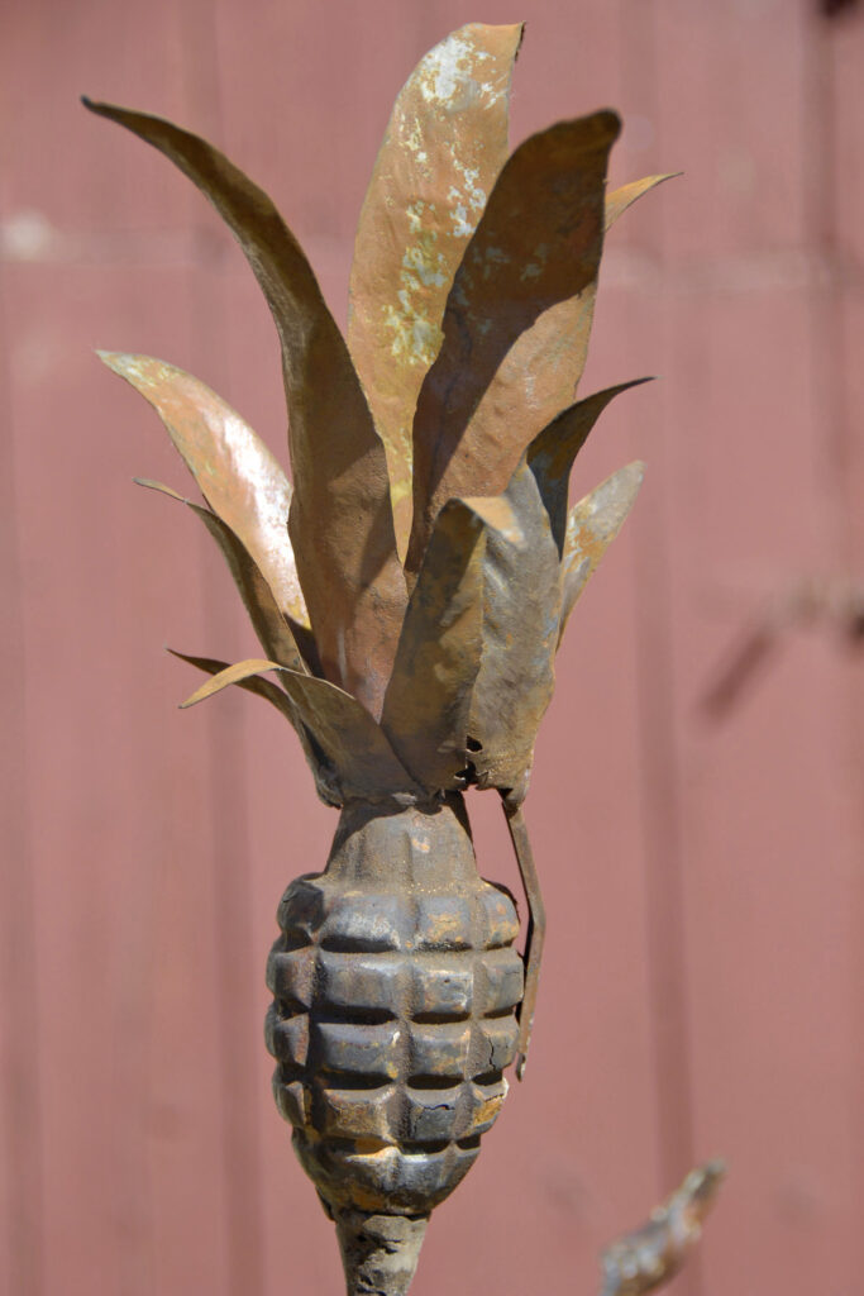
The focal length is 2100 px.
Question: From this vantage point, how far off is the metal rod near x=533, y=927?
Answer: 50.0 cm.

Question: Please tell me the depth of the copper-colored leaf near x=315, y=429 as seen from the camera.
Answer: 46.8 cm.

Question: From the camera, how far is the pineapple crown near x=415, y=438?
Answer: 49.2 cm.

